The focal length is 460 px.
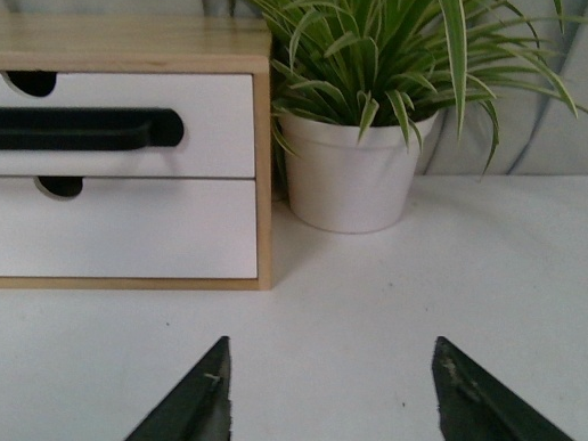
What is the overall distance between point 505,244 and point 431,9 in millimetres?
264

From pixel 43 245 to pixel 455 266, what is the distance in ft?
1.32

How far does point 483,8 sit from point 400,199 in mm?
220

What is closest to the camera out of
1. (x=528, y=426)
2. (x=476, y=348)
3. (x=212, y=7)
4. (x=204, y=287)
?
(x=528, y=426)

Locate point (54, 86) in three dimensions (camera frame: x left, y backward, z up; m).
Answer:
(0.176, -0.334, 0.099)

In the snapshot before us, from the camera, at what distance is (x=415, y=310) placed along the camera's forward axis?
415mm

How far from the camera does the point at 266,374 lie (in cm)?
34.6

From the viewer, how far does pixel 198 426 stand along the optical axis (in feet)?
0.23

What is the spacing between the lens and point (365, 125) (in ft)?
1.37

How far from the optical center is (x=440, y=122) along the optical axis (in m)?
0.62

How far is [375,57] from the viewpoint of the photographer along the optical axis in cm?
43.1

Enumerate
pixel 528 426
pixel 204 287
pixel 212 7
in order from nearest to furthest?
1. pixel 528 426
2. pixel 204 287
3. pixel 212 7

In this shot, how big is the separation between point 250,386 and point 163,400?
0.28 m

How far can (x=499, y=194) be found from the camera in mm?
627

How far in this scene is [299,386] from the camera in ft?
1.10

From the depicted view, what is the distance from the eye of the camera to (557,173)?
2.210 feet

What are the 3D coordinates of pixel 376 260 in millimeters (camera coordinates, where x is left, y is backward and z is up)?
(-88, -486, -43)

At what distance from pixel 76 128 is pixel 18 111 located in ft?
0.15

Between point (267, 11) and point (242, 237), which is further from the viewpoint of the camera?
point (267, 11)

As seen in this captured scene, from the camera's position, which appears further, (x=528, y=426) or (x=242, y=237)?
(x=242, y=237)

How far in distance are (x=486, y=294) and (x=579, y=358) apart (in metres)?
0.10

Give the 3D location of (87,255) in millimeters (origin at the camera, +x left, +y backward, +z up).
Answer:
(187, -405, -32)

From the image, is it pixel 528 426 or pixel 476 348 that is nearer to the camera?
pixel 528 426
